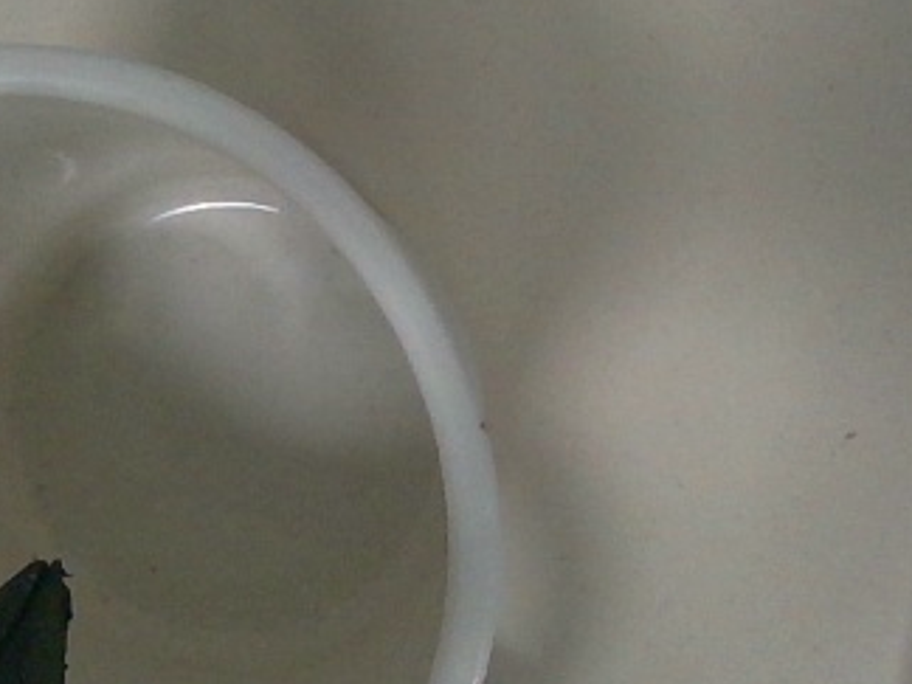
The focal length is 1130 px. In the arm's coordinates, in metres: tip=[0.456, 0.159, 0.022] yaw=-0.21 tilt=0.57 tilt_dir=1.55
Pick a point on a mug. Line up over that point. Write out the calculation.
Mug: pixel (12, 305)
Spot straight below the gripper: (477, 555)
Gap right in the image: about -0.081 m
Gap up in the image: about 0.027 m
Image right, in the arm's axes = (cos(yaw), sin(yaw)) = (cos(-0.21), sin(-0.21)) = (0.978, -0.208)
Image up, in the arm's axes = (-sin(yaw), cos(yaw)) = (0.208, 0.978)
Move = gap right * image right + gap up * image up = -0.081 * (0.978, -0.208) + 0.027 * (0.208, 0.978) = (-0.074, 0.043) m
Goal = tip + move = (0.456, 0.159) + (-0.074, 0.043) = (0.382, 0.202) m
Distance to move = sqrt((-0.074)^2 + 0.043^2) = 0.086 m
Lined up already (within 0.02 m)? 0.086 >= 0.02, so no
